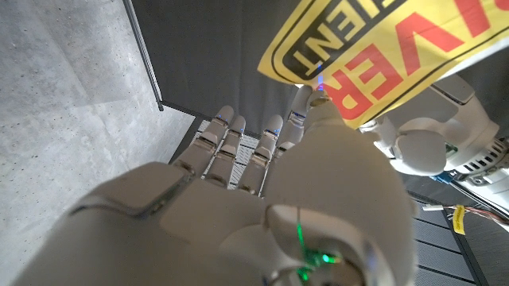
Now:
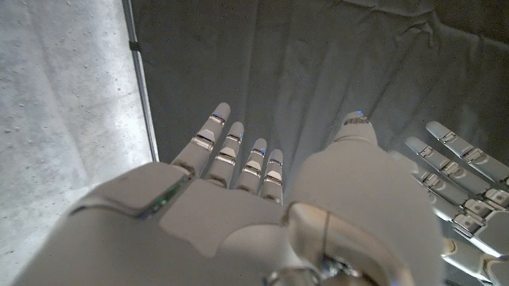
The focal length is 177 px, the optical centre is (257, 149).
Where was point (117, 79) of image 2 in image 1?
out of view
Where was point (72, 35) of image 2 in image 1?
out of view
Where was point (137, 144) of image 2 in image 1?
[133, 66]
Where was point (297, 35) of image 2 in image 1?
out of view
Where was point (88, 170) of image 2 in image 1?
[87, 88]
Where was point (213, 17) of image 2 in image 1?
out of view
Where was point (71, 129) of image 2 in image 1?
[55, 38]
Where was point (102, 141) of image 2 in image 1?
[93, 57]
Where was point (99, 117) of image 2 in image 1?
[82, 26]
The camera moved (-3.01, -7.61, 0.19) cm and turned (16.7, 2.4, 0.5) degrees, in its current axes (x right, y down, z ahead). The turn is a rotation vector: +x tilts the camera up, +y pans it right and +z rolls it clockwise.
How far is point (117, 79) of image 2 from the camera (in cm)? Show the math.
Match in image 1: out of view, so can't triangulate
Estimated depth ≈ 62.6 cm
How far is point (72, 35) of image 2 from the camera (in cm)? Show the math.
Match in image 1: out of view, so can't triangulate
Estimated depth ≈ 46.2 cm
